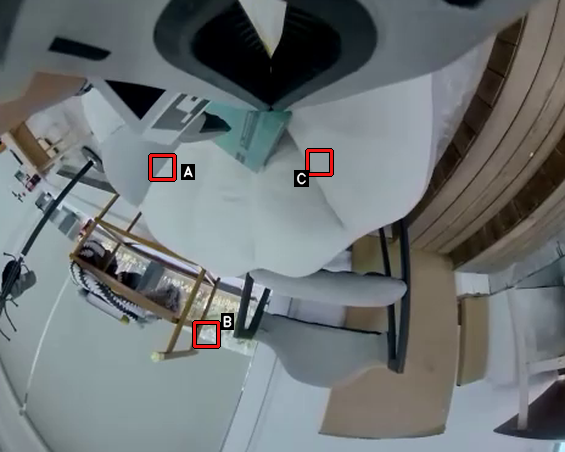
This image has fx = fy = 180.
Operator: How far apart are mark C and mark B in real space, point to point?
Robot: A string stretched from mark C to mark B would measure 119 cm.
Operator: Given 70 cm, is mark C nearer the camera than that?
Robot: yep
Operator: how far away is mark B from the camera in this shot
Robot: The camera is separated from mark B by 102 cm.
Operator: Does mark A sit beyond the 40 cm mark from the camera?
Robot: yep
